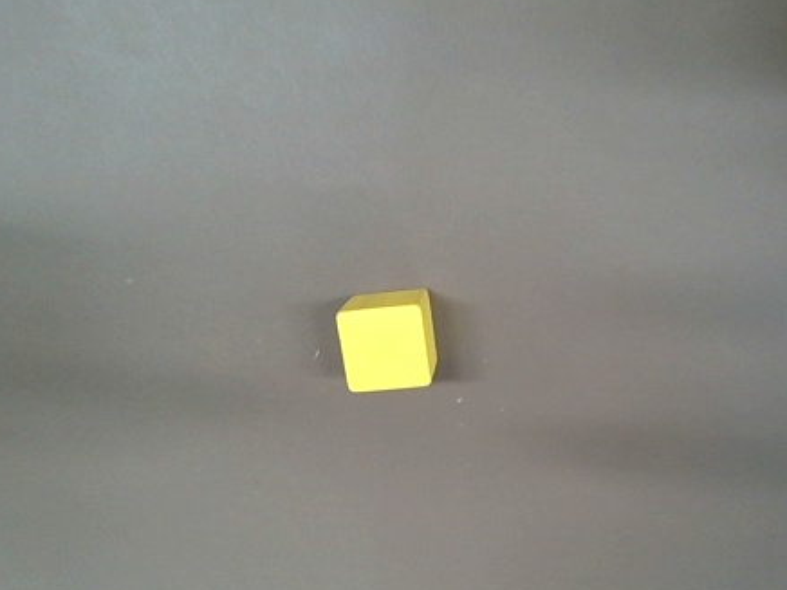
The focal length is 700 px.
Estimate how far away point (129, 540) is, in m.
0.524
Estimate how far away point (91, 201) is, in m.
0.435
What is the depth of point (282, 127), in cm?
41.2
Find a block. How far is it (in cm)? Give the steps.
Location: (388, 341)
Opposite edges: (381, 293), (392, 390)
Span in pixels = √((392 - 381)² + (390 - 293)²) = 98 px
Real span ≈ 5.8 cm
Depth = focal length · real span / span in pixels = 700 · 5.8 / 98 = 41.4 cm
